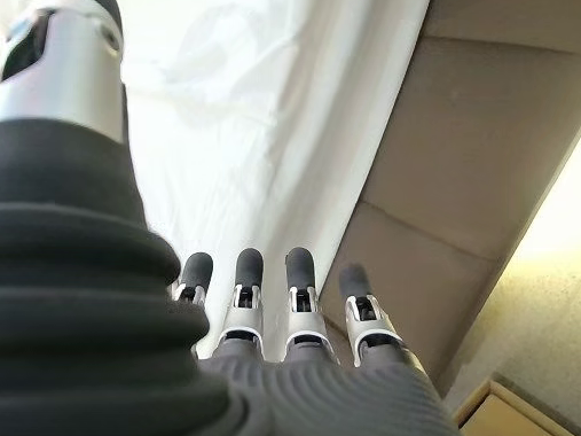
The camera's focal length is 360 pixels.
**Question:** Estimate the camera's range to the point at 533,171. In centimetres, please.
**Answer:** 39.4

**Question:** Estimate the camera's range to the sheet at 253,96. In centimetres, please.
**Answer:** 40.7

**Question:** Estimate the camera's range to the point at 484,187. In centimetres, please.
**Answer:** 41.8

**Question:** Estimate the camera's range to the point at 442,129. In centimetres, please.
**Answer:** 43.6

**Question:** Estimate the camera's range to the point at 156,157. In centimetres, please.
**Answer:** 56.2

